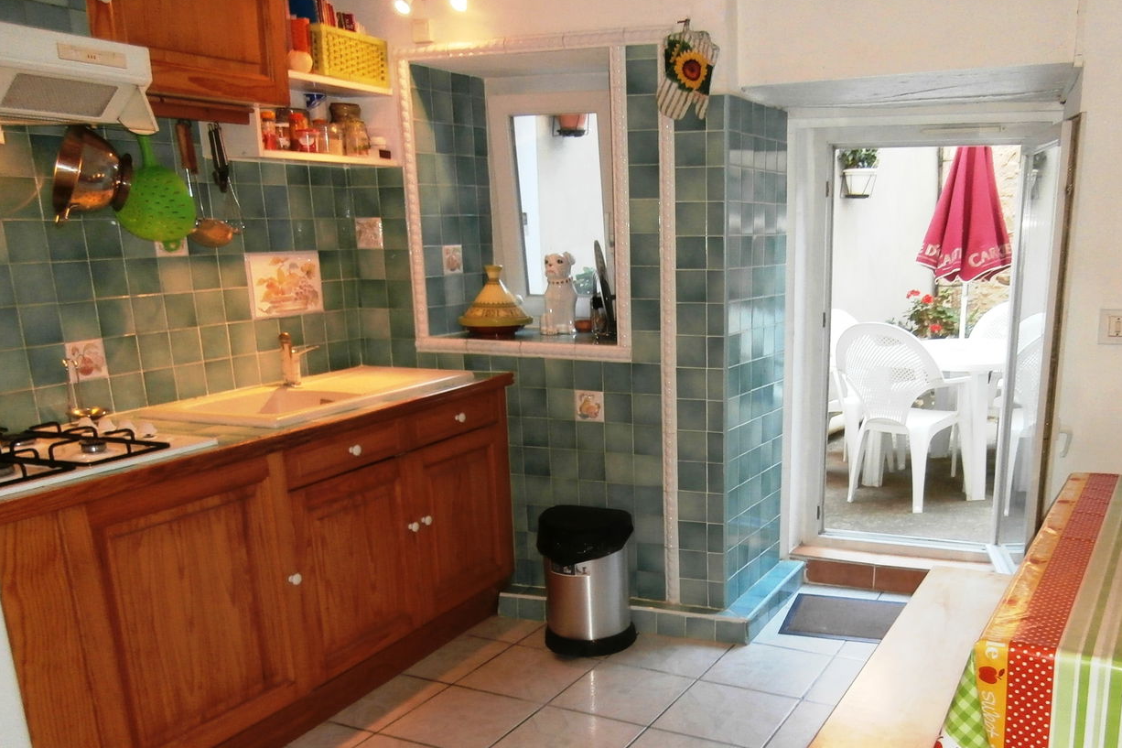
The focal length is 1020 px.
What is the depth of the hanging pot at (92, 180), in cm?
247.1
